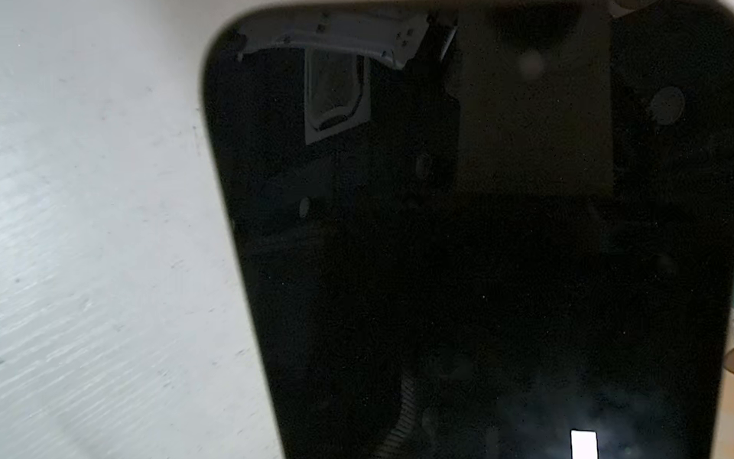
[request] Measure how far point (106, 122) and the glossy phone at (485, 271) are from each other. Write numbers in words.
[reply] eleven centimetres
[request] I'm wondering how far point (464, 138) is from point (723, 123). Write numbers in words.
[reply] three centimetres
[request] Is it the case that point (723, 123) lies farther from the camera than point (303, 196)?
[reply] no
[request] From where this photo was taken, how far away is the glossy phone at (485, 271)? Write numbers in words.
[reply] seven centimetres
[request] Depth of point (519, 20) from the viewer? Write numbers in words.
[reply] six centimetres
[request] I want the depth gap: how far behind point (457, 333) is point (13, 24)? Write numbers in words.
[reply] five centimetres
